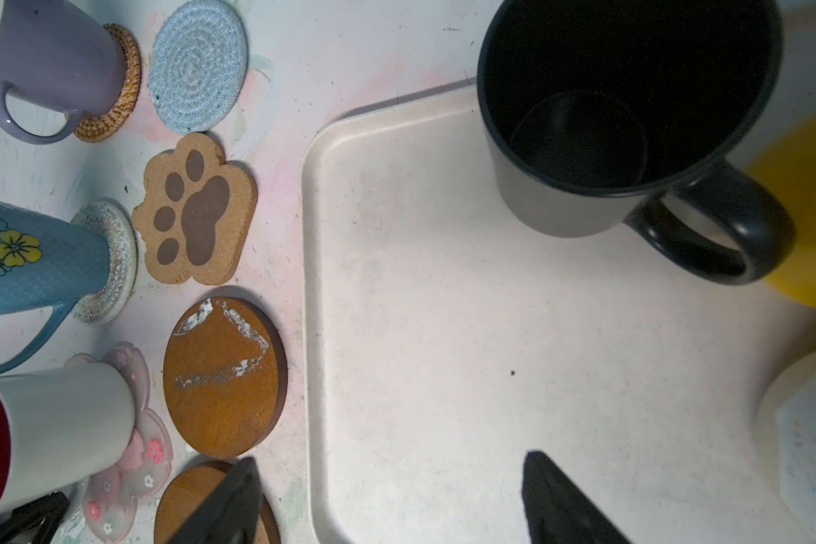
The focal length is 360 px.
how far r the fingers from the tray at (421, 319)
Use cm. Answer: Around 13.6 centimetres
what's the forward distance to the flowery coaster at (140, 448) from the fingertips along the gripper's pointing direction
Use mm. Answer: Around 150 millimetres
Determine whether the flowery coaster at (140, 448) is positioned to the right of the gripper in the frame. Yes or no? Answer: No
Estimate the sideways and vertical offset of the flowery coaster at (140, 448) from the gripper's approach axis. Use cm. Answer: 20.6 centimetres left / 18.1 centimetres down
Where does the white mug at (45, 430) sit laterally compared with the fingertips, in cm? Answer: 23.0 centimetres left
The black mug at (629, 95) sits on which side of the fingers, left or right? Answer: Right
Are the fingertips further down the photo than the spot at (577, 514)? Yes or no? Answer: No
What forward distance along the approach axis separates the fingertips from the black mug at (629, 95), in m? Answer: Around 0.136 metres
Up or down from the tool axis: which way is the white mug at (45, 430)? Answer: Down
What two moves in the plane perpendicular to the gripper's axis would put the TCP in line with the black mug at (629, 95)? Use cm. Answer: 12.4 centimetres right / 7.6 centimetres up
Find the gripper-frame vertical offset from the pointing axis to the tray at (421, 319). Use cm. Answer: 4.4 centimetres down
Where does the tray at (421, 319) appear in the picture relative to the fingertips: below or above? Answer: Above
